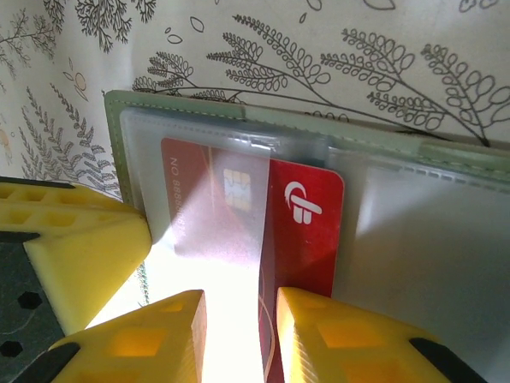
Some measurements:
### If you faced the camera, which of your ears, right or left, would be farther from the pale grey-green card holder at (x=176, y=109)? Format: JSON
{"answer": "left"}

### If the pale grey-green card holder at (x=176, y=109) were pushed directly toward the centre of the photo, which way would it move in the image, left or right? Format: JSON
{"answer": "right"}

